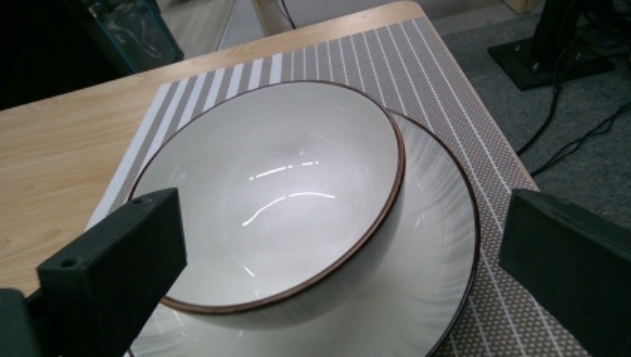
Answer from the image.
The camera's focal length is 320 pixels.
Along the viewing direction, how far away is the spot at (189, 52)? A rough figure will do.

It's about 2.15 meters away.

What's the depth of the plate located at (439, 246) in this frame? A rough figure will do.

The depth is 0.15 meters.

